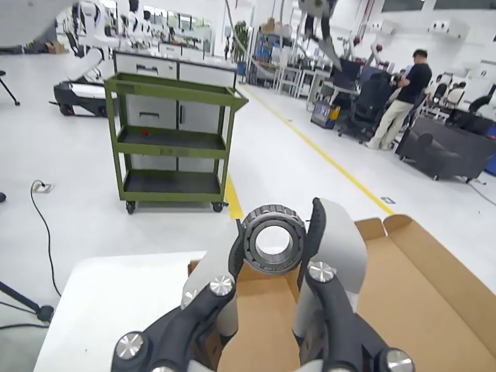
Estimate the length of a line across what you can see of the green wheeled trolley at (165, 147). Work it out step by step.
Actual span ≈ 64.6 cm
Edge pixels: (111, 141), (228, 155)
Span in the image = √((228 − 111)² + (155 − 141)²) = 118 px
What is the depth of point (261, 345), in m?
0.403
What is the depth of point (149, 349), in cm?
7.1
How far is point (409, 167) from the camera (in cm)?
323.6
